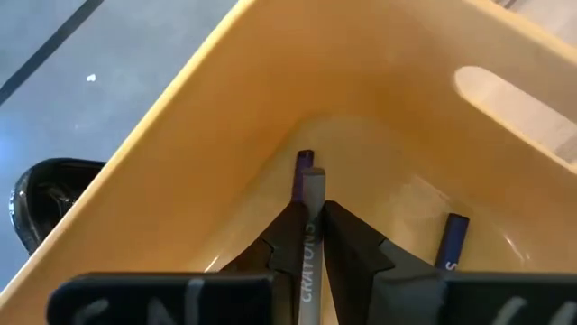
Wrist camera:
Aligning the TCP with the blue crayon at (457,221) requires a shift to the right.
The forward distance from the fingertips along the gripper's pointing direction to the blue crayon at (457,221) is 1 cm.
